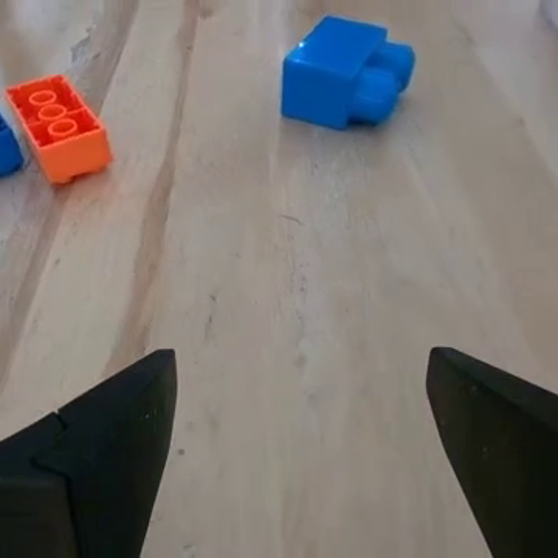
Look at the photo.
Operator: If you subtract the horizontal image position of the orange brick located at (61, 124) from that of the blue brick located at (347, 68), measured from the left edge, is the result positive?
Robot: yes
Operator: Of the two ends of the x-interval covering the orange brick located at (61, 124) and the blue brick located at (347, 68), which, right or left, is set by the orange brick located at (61, 124)?
Robot: left
